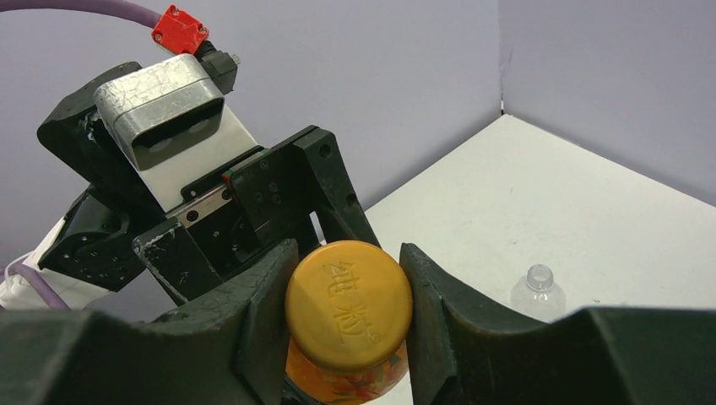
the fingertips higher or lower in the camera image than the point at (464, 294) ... higher
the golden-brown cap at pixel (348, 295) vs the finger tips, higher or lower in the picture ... lower
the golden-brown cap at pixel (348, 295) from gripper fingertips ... 4.1 cm
